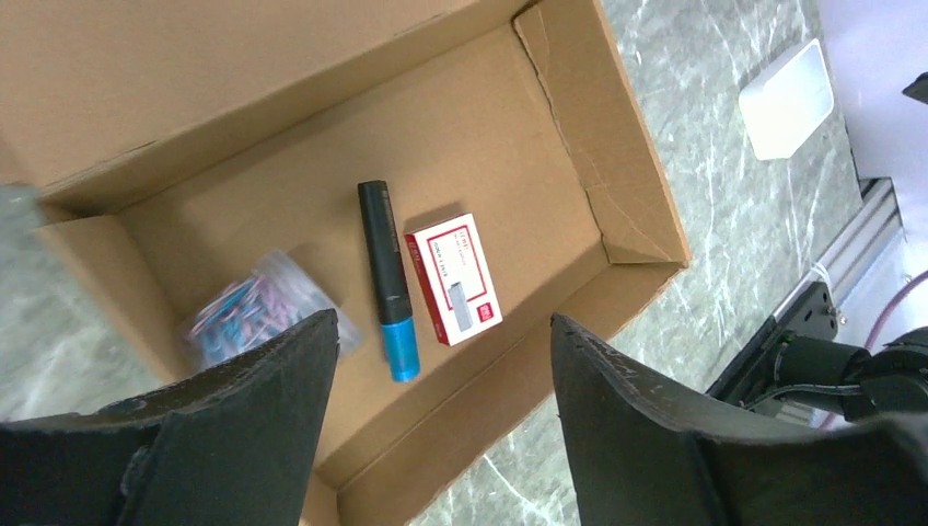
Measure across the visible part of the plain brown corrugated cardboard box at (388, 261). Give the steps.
Real size: about 30.5 cm
Endpoints: (66, 263), (686, 261)
Size in pixels = sqrt((686 - 66)^2 + (263 - 261)^2) = 620 px
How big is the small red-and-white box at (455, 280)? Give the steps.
Real size: about 6.7 cm
Endpoints: (438, 224), (473, 334)
Size in pixels = sqrt((473 - 438)^2 + (334 - 224)^2) = 115 px
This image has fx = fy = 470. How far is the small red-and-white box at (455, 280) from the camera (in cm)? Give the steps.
Depth = focal length * real size / size in pixels = 470 * 6.7 / 115 = 27.4 cm
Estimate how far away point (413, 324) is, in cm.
26.0
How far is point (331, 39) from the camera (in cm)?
19.0
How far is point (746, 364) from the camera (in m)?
0.435
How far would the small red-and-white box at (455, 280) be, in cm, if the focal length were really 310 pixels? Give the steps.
Depth = focal length * real size / size in pixels = 310 * 6.7 / 115 = 18.1 cm
